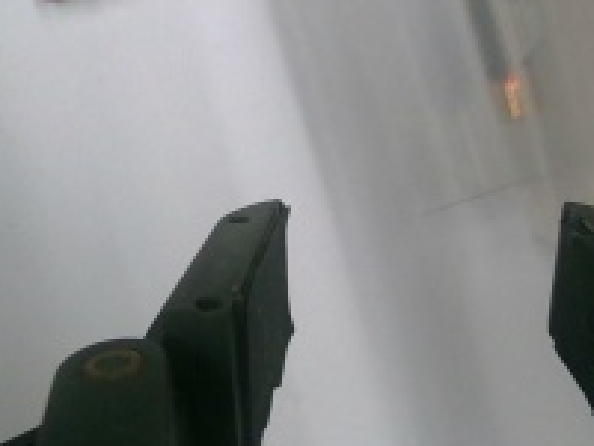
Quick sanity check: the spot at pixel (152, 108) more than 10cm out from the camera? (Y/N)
Y
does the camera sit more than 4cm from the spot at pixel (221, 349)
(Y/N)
Y
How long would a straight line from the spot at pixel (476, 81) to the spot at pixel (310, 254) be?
8.5cm
